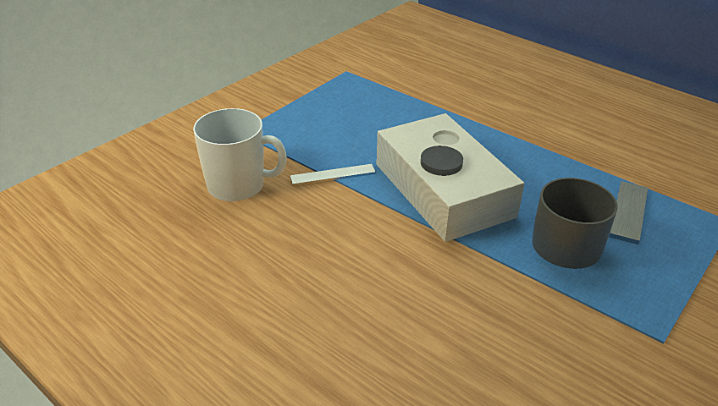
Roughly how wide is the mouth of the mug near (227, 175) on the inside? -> 3.1 in
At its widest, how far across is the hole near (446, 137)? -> 1.3 in
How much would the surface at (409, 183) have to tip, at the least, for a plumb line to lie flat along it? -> 0 degrees
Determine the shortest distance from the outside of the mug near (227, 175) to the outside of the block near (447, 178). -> 4.9 in
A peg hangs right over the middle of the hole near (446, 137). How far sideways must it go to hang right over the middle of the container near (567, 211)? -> 7.6 in
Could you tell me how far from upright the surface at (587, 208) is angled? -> 1 degree
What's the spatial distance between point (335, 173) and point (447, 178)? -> 6.3 in
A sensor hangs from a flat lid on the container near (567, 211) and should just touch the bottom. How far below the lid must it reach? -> 2.5 in
